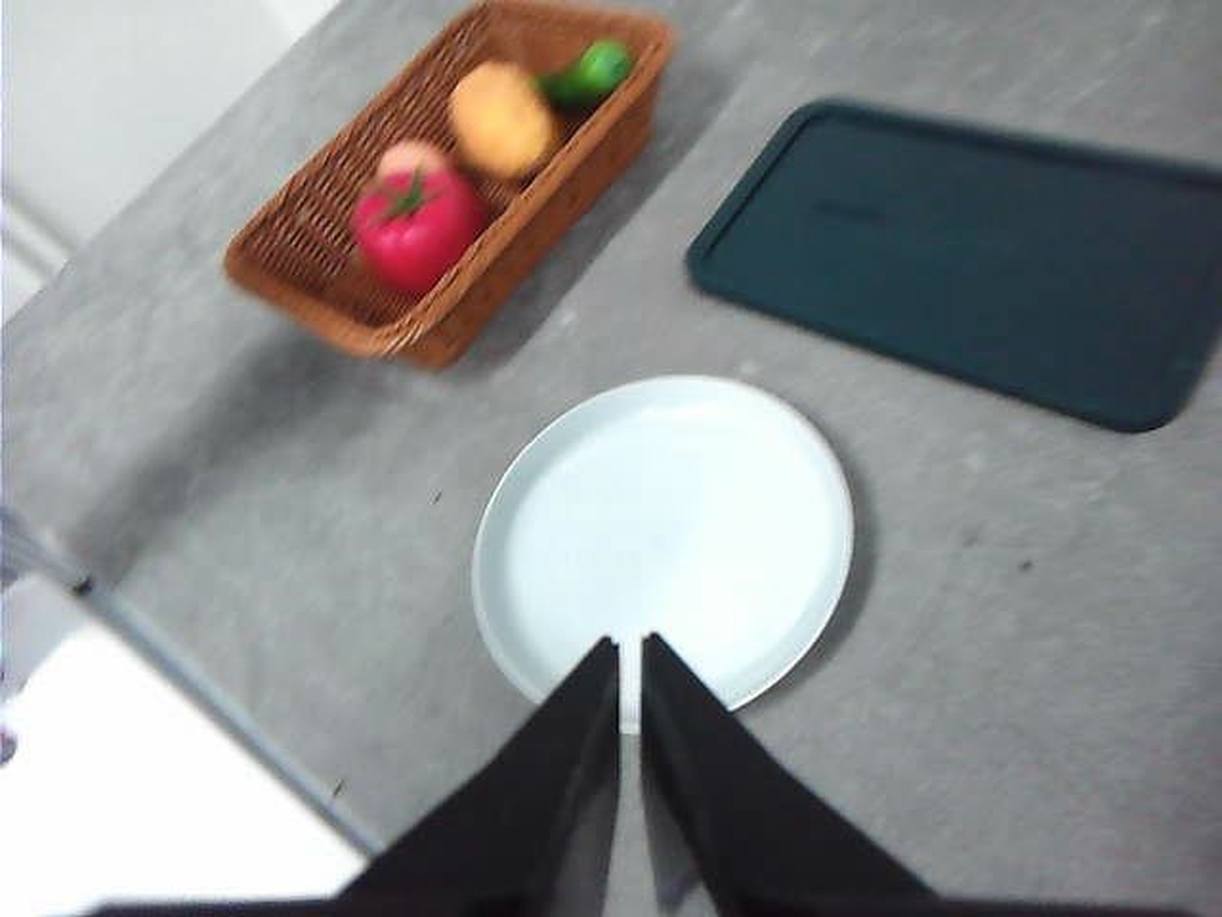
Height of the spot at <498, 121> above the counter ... 6.3 centimeters
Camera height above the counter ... 37.0 centimeters
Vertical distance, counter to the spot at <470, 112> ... 6.7 centimeters
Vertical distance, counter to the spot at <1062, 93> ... 0.0 centimeters
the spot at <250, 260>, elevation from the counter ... 5.0 centimeters
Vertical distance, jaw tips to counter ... 25.5 centimeters
